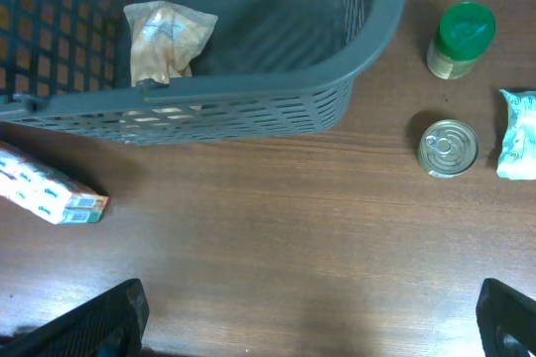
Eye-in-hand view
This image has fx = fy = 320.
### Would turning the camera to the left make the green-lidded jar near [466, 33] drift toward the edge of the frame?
yes

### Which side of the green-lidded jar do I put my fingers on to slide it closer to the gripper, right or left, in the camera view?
right

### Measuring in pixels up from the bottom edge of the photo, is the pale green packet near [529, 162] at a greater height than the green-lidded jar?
no

